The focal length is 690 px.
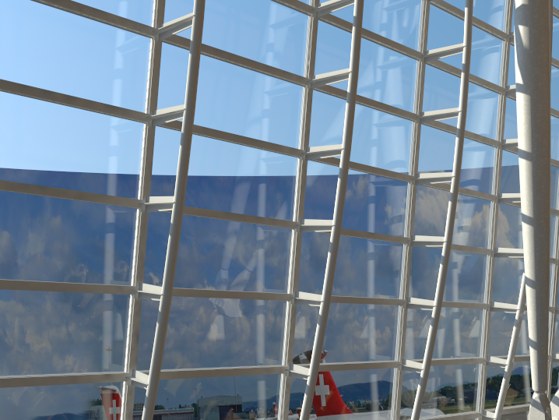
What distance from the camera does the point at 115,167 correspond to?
875 cm

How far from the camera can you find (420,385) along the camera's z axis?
462 inches

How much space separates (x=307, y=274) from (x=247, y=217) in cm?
154

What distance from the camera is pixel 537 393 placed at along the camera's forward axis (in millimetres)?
12401

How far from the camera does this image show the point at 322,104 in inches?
438

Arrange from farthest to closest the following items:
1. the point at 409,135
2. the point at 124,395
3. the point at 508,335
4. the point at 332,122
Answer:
the point at 508,335 → the point at 409,135 → the point at 332,122 → the point at 124,395

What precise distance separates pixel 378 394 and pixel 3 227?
7.05 metres

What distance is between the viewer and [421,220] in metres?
12.7

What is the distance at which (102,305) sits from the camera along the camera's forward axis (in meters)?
8.57

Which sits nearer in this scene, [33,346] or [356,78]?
[33,346]

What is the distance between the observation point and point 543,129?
1194 cm

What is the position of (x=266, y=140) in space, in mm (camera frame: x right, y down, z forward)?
(-191, -1026, 10354)

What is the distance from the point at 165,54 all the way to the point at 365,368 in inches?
239

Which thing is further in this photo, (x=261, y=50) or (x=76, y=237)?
(x=261, y=50)

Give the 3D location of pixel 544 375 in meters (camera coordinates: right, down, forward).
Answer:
(4.84, 3.03, 12.32)

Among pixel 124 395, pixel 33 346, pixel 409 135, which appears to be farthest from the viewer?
pixel 409 135

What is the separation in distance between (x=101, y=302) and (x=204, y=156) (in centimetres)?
248

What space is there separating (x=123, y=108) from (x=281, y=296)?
364 centimetres

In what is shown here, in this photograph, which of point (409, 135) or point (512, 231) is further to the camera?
point (512, 231)

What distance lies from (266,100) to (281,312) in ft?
10.5

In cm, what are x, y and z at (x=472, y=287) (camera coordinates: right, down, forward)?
(390, 156, 1375)

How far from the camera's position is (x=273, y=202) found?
1042 centimetres

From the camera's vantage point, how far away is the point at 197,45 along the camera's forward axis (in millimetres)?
8346
